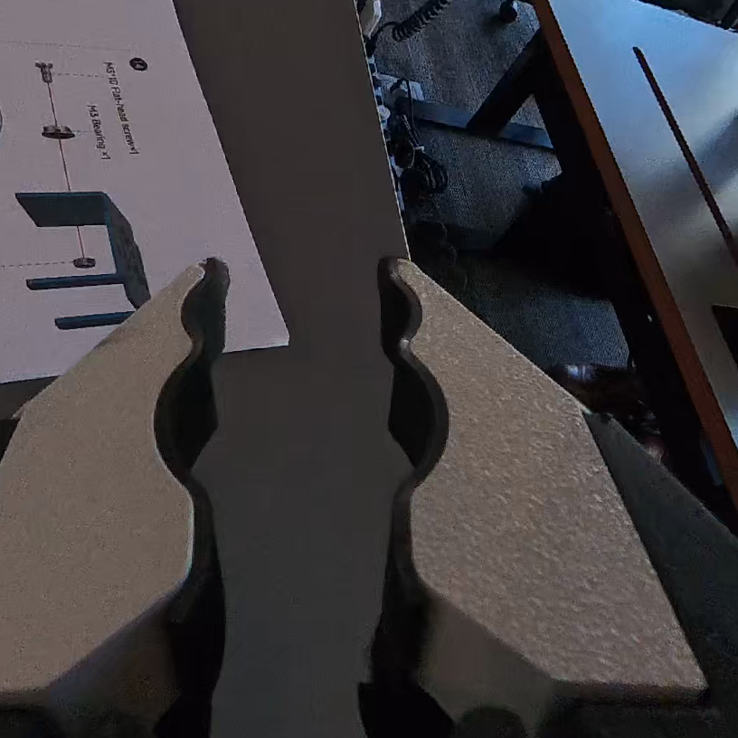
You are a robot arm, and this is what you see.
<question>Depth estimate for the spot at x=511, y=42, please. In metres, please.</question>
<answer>2.417 m.</answer>
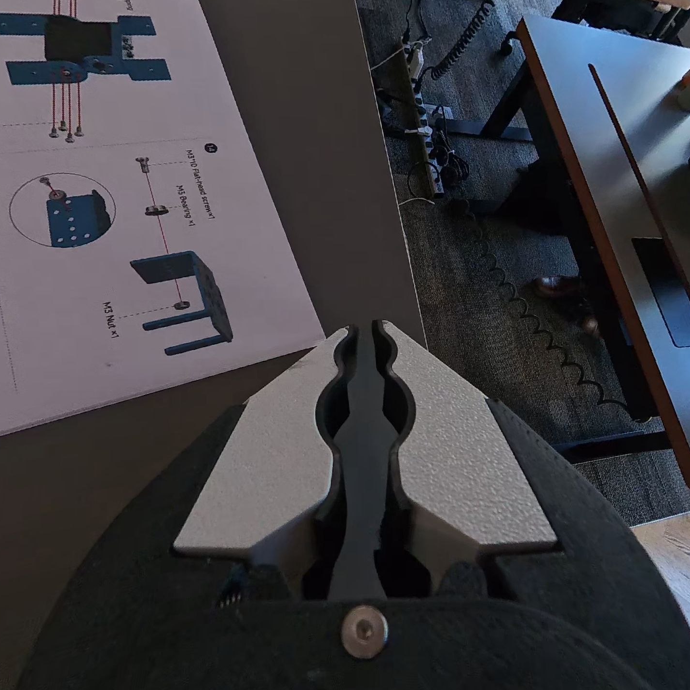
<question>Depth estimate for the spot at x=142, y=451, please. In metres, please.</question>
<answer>0.130 m.</answer>
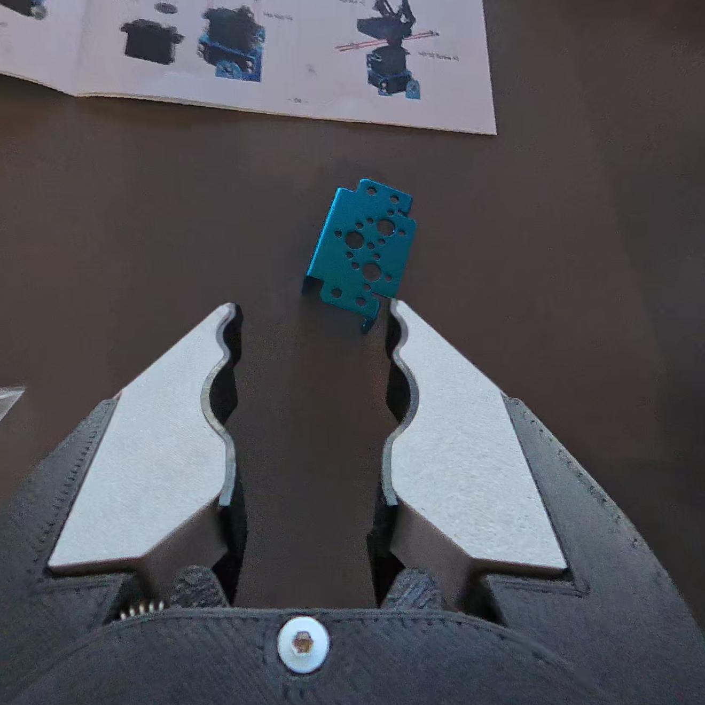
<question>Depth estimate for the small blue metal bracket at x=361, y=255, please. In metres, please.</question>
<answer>0.173 m.</answer>
